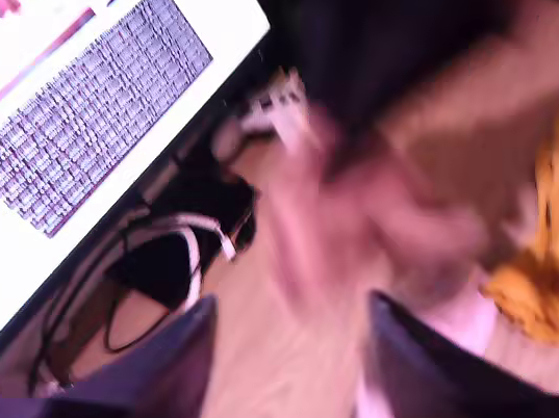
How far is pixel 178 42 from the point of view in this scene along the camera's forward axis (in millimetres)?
517

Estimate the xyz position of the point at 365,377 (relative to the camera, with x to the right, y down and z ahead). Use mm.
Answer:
(69, 134, 377)

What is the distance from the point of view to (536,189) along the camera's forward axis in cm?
41.9

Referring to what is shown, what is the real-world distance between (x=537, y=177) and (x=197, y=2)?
39.3 cm

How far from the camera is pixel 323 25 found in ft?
0.504

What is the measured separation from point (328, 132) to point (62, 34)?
0.372 metres

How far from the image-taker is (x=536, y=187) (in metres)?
0.416

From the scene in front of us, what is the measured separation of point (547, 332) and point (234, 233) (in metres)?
0.332

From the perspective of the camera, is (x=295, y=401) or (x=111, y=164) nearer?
(x=295, y=401)

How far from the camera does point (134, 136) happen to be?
0.497 m

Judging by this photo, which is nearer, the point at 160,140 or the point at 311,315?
the point at 311,315

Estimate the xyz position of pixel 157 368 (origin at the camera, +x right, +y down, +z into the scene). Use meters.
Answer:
(-0.023, 0.030, 0.090)

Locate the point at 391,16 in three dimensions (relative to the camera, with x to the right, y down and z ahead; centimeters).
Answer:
(3.3, -5.7, 14.0)

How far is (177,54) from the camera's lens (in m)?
0.518

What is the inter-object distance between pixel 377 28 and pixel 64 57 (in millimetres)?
381

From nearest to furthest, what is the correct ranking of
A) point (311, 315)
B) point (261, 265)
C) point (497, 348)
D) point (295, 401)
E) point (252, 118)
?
point (497, 348), point (295, 401), point (311, 315), point (261, 265), point (252, 118)

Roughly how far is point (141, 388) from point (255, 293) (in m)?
0.410

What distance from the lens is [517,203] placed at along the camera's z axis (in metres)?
0.420

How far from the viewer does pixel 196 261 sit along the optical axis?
53.5 centimetres

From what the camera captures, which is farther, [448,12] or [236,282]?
[236,282]

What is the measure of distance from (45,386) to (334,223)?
1.506ft

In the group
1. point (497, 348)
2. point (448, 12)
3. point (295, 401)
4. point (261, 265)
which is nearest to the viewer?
point (448, 12)

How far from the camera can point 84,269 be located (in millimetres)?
581
